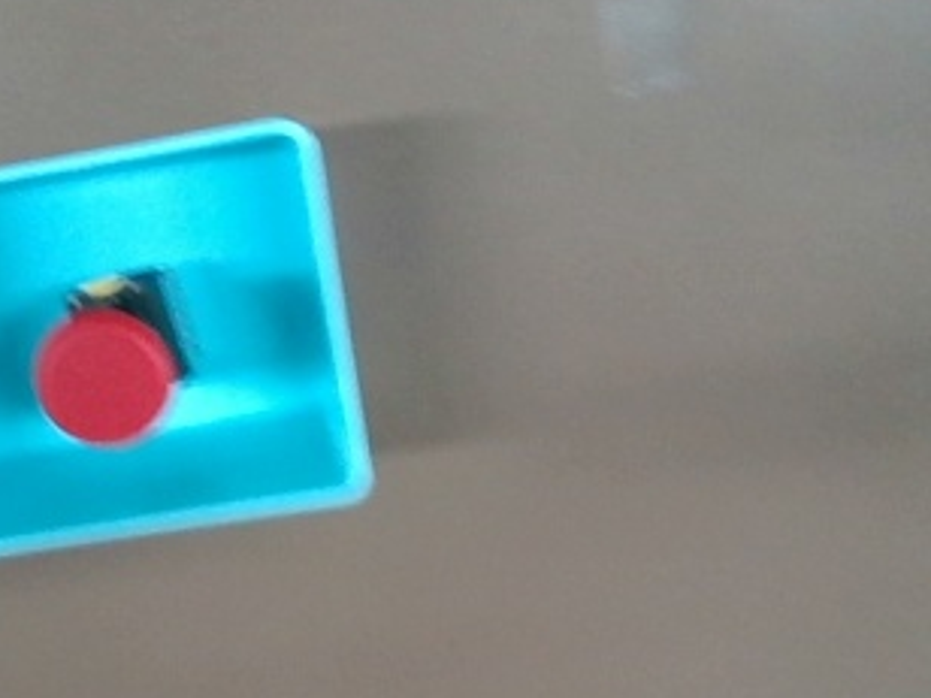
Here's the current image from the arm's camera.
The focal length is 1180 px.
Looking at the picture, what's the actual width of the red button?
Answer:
0.036 metres
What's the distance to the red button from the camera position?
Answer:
0.317 metres
